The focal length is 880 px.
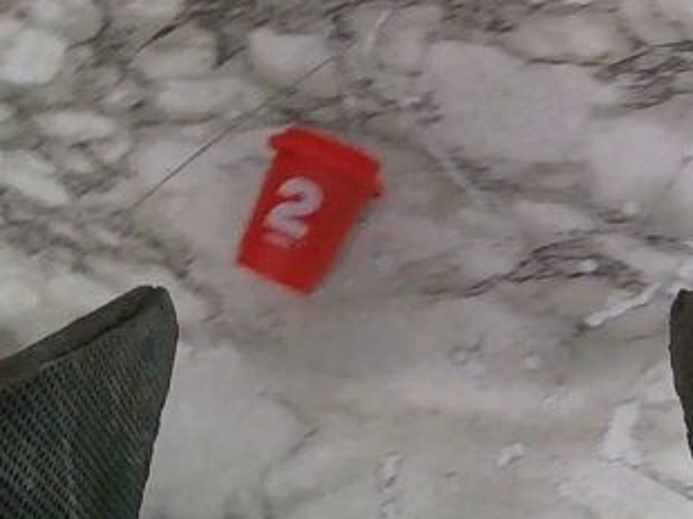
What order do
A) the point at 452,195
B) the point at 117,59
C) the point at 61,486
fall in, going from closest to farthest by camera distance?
the point at 61,486 → the point at 452,195 → the point at 117,59

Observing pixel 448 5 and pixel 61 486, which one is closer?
pixel 61 486

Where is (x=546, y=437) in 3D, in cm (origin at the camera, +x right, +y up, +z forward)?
(5.7, -5.0, 24.8)

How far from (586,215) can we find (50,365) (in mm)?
193

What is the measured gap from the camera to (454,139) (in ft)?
0.906

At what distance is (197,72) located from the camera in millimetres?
288

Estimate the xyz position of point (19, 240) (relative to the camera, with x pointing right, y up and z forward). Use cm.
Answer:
(-9.9, 0.6, 27.5)

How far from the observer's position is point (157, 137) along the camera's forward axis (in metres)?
0.282

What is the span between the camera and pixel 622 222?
0.869 ft

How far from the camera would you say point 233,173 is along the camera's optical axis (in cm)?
27.7

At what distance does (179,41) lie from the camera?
292 millimetres

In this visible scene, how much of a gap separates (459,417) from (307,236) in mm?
68

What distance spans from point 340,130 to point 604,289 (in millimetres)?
96

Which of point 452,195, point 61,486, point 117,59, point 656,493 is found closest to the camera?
point 61,486

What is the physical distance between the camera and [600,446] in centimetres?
24.7

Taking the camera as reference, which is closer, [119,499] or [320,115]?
[119,499]

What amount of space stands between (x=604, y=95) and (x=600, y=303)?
0.070 m

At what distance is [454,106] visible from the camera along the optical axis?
0.917ft

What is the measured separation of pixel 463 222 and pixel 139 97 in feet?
0.367

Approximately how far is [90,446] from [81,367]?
0.036 feet

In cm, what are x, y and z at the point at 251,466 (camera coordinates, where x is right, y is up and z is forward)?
(-2.6, -5.7, 25.1)

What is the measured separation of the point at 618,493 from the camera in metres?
0.243

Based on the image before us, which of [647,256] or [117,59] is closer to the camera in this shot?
[647,256]
